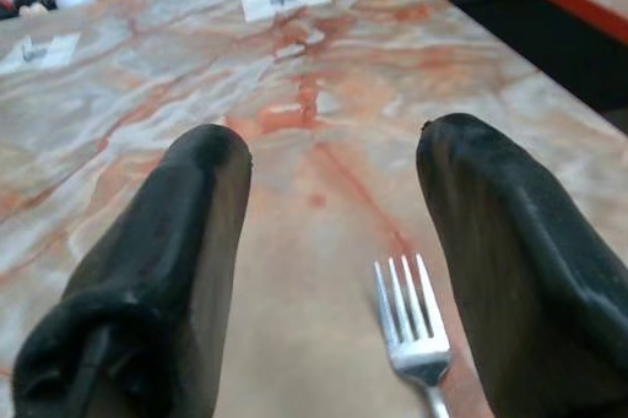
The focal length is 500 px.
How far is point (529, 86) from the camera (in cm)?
33.0
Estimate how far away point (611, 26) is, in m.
0.397
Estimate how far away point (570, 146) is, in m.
0.270
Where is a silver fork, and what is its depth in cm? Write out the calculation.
Location: (420, 357)
Endpoints: (389, 359), (447, 344)
Size in the image = sqrt((447 - 389)^2 + (359 - 344)^2) = 60 px
Real size ≈ 2.2 cm
Depth = focal length * real size / size in the image = 500 * 2.2 / 60 = 18.3 cm
